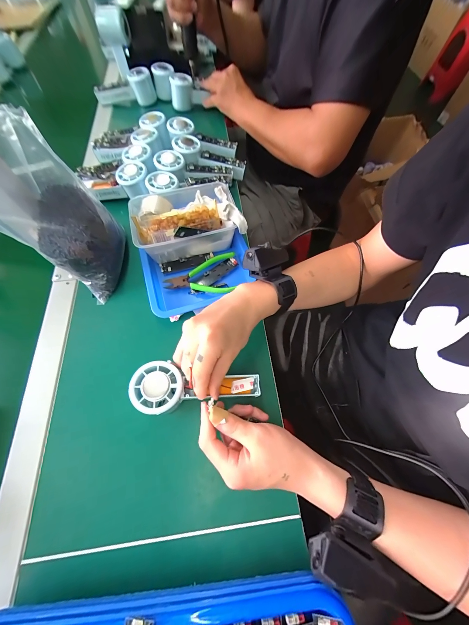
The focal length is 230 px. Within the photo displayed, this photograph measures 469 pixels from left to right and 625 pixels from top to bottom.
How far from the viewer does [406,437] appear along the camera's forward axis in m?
0.282

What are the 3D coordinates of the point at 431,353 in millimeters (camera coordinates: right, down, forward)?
(225, 47, 263)

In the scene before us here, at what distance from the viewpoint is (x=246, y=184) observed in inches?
25.93

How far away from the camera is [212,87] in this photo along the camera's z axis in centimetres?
58.0

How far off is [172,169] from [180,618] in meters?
0.572

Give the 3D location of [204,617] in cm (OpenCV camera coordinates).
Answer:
(-2.4, 24.6, 18.4)

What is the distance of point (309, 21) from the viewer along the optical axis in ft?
1.377

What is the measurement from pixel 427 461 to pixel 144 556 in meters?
0.325

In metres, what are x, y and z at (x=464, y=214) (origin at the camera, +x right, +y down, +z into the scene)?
(0.212, -0.090, 0.211)

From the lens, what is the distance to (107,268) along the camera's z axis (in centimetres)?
34.6

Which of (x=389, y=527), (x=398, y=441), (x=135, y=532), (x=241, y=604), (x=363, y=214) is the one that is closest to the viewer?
(x=241, y=604)

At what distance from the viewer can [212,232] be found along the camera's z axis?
0.349 meters

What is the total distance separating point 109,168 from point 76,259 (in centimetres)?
26.2

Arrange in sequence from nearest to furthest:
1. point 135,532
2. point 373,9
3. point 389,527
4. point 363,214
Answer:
point 389,527 → point 135,532 → point 373,9 → point 363,214

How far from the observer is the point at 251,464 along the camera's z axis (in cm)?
22.3

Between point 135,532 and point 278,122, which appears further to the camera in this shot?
point 278,122

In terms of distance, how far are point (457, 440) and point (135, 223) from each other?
48.2 centimetres

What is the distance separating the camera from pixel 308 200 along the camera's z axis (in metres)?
0.684

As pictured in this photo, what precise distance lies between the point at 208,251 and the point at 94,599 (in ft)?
1.379

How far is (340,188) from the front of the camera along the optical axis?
696mm

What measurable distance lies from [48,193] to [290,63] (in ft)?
1.821

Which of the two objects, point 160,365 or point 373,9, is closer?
point 160,365

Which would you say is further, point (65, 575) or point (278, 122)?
point (278, 122)
